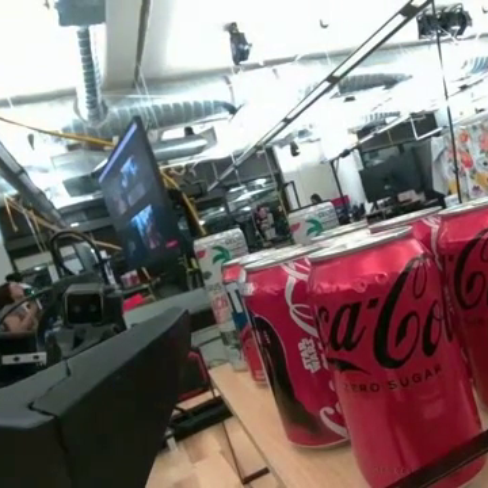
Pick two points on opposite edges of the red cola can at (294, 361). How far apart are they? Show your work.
Real size ≈ 12.0 cm
Edges: (276, 253), (308, 446)
Apparent size = √((308 - 276)² + (446 - 253)²) = 196 px
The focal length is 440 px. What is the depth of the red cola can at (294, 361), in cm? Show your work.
Depth = focal length · real size / apparent size = 440 · 12.0 / 196 = 26.9 cm
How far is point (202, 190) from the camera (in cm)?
487.2
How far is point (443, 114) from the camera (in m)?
5.02
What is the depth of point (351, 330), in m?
0.20
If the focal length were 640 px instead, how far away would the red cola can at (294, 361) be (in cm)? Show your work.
Depth = focal length · real size / apparent size = 640 · 12.0 / 196 = 39.2 cm
